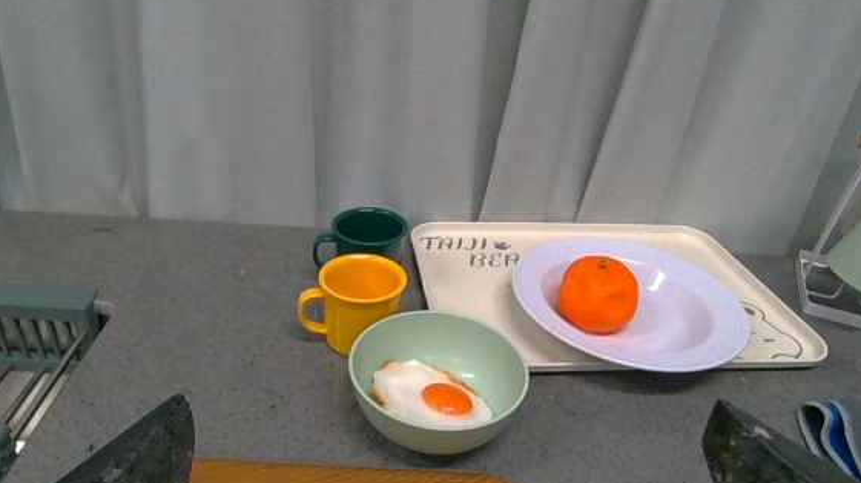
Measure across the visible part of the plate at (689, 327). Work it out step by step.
Real span ~ 22.4 cm
Edges: (514, 268), (746, 340)
Span in pixels = sqrt((746 - 514)**2 + (340 - 268)**2) = 243 px
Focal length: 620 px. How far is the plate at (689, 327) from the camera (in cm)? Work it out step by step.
Distance = focal length * real span / span in pixels = 620 * 22.4 / 243 = 57.2 cm
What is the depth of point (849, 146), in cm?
69.0
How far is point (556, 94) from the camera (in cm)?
65.3
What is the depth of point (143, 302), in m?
0.606
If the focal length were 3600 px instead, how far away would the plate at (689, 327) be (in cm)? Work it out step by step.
Distance = focal length * real span / span in pixels = 3600 * 22.4 / 243 = 331.9 cm
